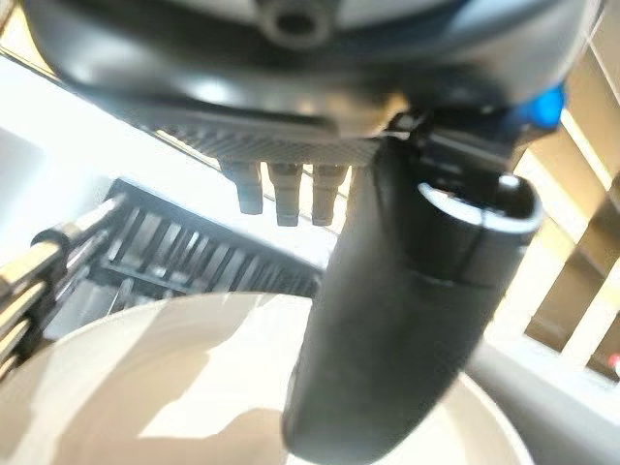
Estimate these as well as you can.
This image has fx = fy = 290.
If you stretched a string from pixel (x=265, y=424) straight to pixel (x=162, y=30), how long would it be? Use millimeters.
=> 149 mm
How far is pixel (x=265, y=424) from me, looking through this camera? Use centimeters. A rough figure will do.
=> 14 cm
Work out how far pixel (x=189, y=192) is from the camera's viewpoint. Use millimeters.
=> 298 mm
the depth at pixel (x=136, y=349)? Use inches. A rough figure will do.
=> 5 in
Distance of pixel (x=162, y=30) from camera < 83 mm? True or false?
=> true
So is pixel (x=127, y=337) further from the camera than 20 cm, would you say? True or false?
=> false
